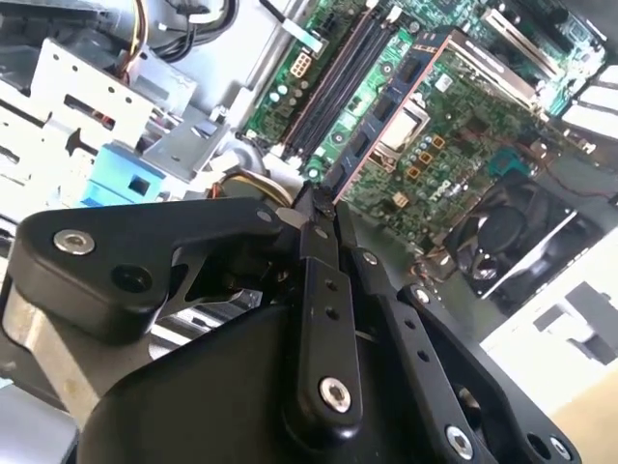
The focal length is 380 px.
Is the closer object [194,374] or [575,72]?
[194,374]

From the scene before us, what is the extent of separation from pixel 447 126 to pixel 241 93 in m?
0.199

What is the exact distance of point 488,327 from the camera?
0.296 metres

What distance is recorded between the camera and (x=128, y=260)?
0.072 m

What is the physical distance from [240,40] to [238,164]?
0.117 meters

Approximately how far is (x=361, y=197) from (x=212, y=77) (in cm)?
18.8

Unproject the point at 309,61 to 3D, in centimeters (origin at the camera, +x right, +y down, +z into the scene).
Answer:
(0.1, -14.7, 32.9)

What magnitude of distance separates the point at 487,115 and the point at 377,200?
0.133 meters

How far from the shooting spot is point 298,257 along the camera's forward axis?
0.105 metres

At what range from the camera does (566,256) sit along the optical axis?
0.268 m

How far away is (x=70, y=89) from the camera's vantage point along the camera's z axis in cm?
21.1

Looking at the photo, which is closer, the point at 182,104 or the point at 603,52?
the point at 182,104

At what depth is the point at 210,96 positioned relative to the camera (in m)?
0.367

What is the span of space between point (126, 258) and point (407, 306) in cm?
6.8

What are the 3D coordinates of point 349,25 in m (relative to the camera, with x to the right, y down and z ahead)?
(0.035, -0.176, 0.324)

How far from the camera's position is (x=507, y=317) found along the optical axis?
28.6 cm

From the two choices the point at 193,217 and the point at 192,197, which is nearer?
the point at 193,217

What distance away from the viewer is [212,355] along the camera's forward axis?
6.8 centimetres

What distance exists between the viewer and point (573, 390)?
1.863 feet

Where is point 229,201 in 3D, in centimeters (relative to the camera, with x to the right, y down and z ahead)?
(-2.2, -0.8, 10.9)

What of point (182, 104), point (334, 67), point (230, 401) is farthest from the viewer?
point (334, 67)

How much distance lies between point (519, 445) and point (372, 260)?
0.063 metres

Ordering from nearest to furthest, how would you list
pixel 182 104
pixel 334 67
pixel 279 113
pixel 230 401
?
1. pixel 230 401
2. pixel 182 104
3. pixel 334 67
4. pixel 279 113
